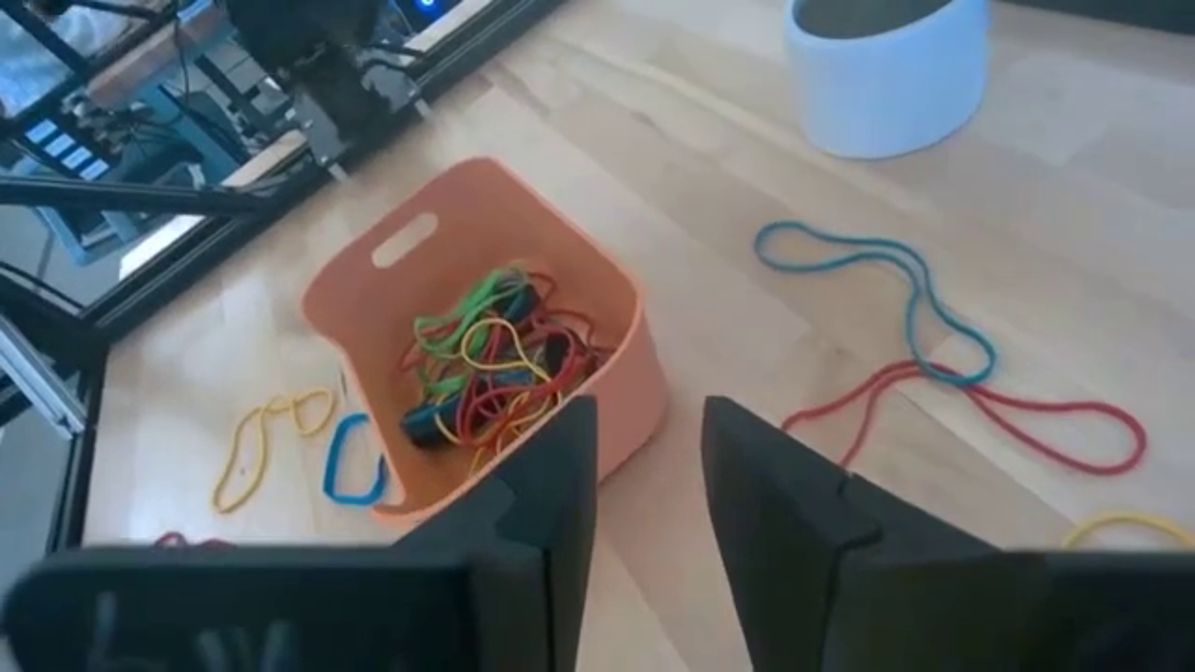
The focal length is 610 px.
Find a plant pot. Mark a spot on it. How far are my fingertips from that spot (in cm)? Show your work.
Where the fingertips would meet: pixel (654, 438), depth ~ 10.9 cm
Plant pot: pixel (887, 70), depth ~ 29.9 cm
Ahead = object depth - fingertip depth = 29.9 - 10.9 = 19.0 cm
Right of the fingertips ~ 13.5 cm
Down from the fingertips ~ -15.0 cm
Straight-line distance = sqrt(ahead**2 + right**2 + down**2) = sqrt(19.0**2 + 13.5**2 + (-15.0)**2) = 27.7 cm
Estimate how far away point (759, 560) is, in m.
0.082
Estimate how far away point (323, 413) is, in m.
0.411
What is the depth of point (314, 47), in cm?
53.0
